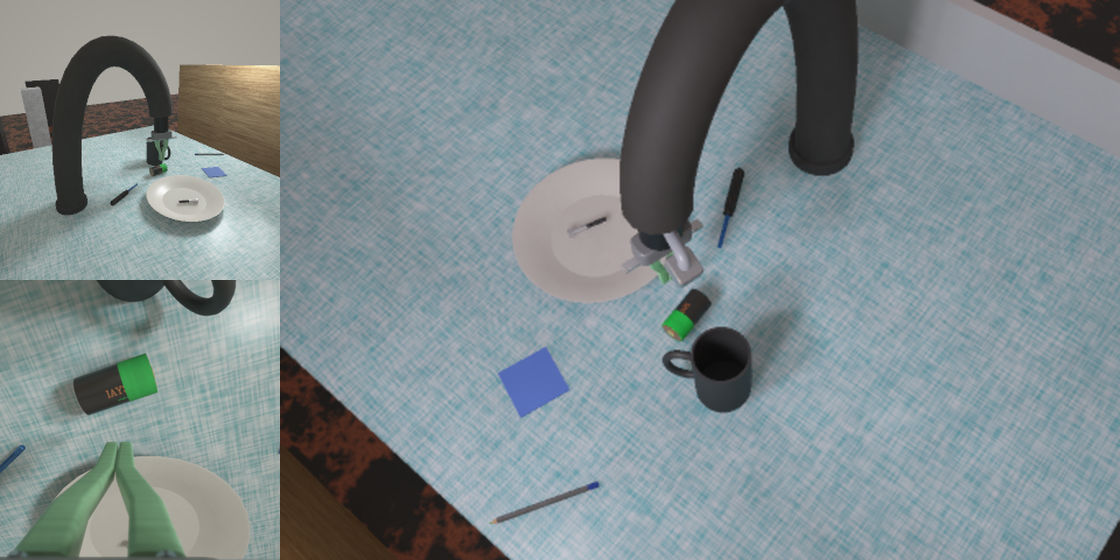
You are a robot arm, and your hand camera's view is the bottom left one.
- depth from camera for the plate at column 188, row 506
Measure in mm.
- 228 mm
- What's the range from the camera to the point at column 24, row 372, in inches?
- 6.9 in
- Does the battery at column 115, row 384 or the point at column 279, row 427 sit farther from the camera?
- the point at column 279, row 427
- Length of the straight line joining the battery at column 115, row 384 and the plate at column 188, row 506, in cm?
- 16.2 cm
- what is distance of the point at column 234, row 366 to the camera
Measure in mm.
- 184 mm
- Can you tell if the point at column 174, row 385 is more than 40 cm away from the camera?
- nope
